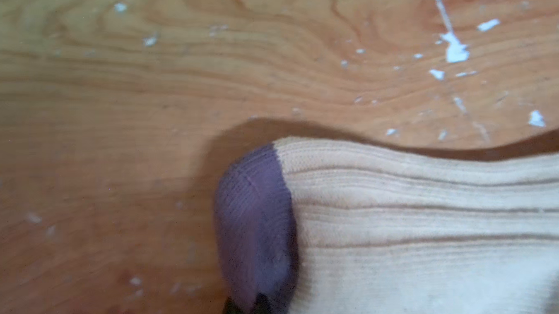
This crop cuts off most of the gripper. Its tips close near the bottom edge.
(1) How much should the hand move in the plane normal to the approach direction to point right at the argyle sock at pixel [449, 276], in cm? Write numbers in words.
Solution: seven centimetres right, one centimetre up
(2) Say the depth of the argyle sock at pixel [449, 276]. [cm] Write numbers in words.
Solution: ten centimetres
